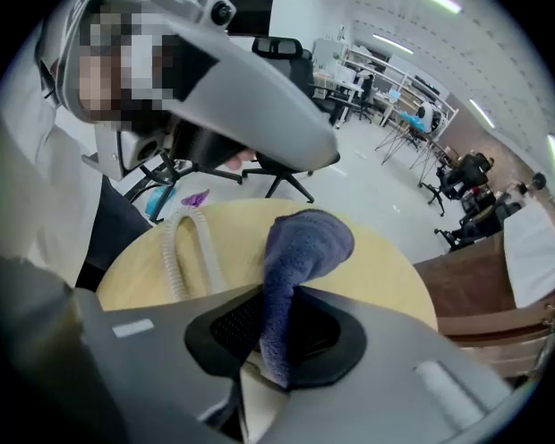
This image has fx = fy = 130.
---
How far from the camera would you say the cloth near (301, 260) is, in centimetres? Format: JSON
{"answer_cm": 9.4}
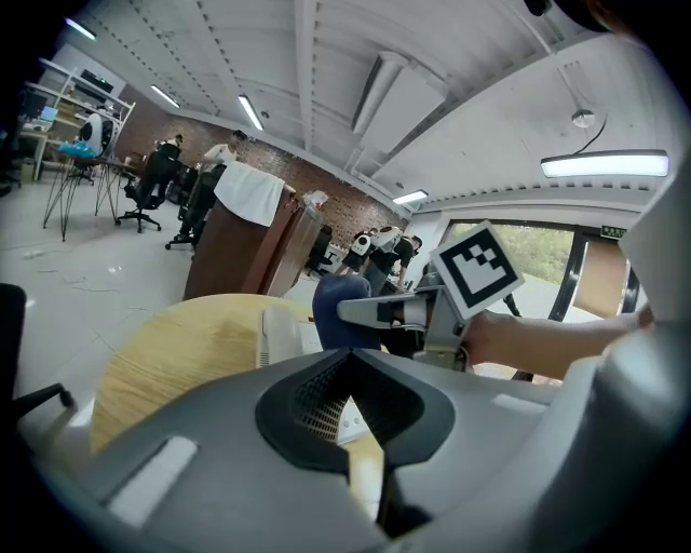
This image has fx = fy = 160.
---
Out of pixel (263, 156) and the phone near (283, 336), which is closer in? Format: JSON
{"answer": "phone near (283, 336)"}
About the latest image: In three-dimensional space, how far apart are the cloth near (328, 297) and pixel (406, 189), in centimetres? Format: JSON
{"answer_cm": 427.0}
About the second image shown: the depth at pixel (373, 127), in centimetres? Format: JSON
{"answer_cm": 180.3}
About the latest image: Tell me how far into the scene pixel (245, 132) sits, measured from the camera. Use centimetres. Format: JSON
{"answer_cm": 313.4}
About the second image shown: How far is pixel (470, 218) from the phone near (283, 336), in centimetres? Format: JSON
{"answer_cm": 388.2}
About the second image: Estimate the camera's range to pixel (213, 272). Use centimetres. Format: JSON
{"answer_cm": 73.5}
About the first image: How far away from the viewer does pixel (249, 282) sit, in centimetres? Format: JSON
{"answer_cm": 14.0}
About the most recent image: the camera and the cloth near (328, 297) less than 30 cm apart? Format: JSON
{"answer": true}
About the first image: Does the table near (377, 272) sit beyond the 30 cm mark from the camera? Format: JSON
{"answer": false}
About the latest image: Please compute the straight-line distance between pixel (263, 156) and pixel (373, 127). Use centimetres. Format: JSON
{"answer_cm": 316.6}
